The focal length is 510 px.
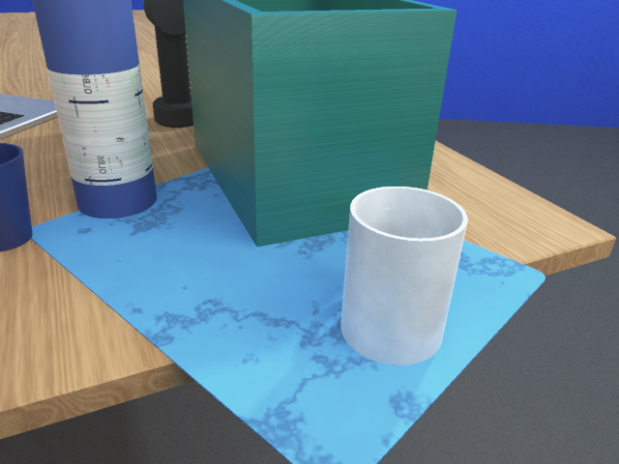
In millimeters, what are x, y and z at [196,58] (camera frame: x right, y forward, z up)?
(-141, 640, 217)

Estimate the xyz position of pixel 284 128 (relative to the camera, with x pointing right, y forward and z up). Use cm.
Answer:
(-2.3, 46.9, 9.5)

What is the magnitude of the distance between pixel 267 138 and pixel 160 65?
1.399 feet

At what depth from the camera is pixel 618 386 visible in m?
1.339

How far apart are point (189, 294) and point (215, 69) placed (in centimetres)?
25.6

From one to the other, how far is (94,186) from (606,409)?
1.305 metres

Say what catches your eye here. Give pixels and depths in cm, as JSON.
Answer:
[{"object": "mug", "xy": [400, 273], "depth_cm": 34.2}]

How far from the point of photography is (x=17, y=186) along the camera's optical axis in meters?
0.482

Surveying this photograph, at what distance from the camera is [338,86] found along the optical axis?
1.543 feet

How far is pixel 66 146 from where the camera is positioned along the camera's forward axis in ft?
1.752

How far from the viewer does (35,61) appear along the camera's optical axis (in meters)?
1.202

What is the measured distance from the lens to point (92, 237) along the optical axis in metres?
0.527

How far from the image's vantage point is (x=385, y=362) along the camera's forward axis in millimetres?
383

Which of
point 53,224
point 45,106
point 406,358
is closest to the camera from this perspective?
point 406,358

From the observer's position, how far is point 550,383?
1340mm

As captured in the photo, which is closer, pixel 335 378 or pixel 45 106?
pixel 335 378

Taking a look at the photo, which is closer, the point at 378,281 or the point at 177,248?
the point at 378,281

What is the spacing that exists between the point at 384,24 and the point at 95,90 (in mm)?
280
